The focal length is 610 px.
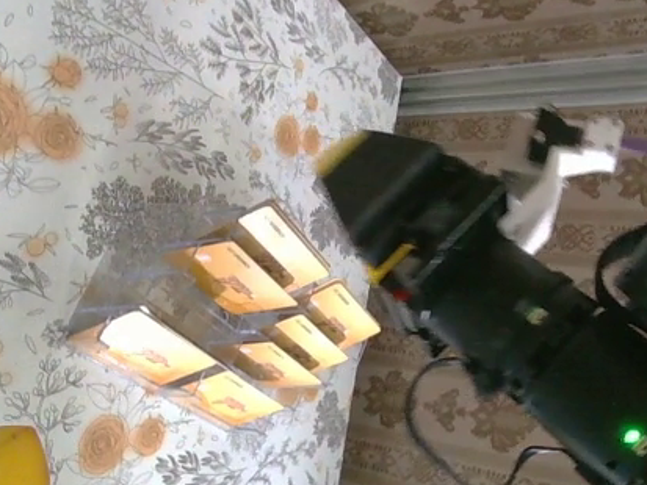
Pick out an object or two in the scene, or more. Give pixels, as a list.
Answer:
- clear rack [119,280]

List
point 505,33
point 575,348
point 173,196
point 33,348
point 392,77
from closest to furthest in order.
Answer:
1. point 575,348
2. point 33,348
3. point 173,196
4. point 505,33
5. point 392,77

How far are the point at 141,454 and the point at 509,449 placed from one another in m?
0.40

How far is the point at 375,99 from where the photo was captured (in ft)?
2.36

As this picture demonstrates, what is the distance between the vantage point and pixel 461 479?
66.6 cm

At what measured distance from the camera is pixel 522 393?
248mm

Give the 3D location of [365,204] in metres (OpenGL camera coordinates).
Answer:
(0.019, 0.017, -0.272)

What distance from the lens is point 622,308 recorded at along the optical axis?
0.24 metres

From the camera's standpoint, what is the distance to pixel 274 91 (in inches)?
21.63

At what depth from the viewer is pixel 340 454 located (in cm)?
68.7

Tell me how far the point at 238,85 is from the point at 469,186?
0.29 m

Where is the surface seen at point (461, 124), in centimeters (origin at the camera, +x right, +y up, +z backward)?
(17.9, 15.4, -78.7)

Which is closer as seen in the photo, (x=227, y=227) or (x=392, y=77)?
(x=227, y=227)

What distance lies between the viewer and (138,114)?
41.9 centimetres

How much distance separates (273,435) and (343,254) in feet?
0.68

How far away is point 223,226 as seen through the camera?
36.7cm

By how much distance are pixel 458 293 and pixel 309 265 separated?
0.510ft

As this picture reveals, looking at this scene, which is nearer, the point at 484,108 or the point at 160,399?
the point at 160,399
